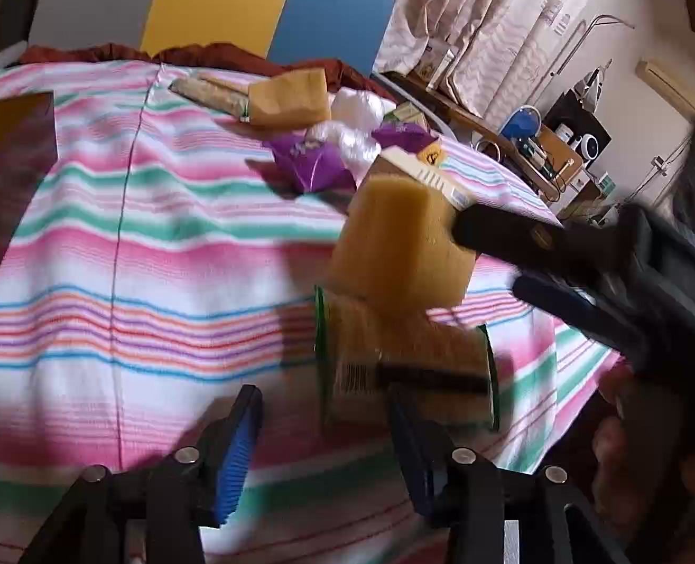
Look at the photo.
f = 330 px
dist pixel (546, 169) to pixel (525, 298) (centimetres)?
188.2
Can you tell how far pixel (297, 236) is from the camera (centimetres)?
19.6
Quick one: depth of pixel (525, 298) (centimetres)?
18.4
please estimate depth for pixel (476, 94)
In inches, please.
52.4
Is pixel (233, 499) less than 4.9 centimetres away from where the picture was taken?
Nope.
